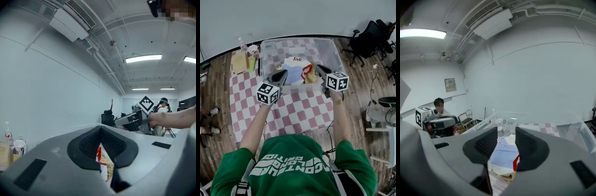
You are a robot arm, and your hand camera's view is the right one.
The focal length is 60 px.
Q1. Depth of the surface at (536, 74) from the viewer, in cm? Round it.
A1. 106

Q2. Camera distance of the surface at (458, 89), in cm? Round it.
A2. 237

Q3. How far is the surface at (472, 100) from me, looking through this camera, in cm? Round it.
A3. 255

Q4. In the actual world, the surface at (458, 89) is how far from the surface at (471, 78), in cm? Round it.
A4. 80

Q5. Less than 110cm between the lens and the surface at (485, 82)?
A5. No.

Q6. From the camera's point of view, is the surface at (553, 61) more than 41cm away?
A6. Yes.

